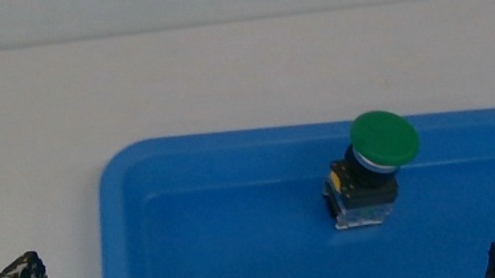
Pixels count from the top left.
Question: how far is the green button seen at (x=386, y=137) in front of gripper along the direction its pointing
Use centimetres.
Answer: Around 18.0 centimetres.

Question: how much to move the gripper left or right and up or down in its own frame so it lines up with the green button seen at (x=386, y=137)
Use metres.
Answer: 0.079 metres to the right, 0.072 metres down.

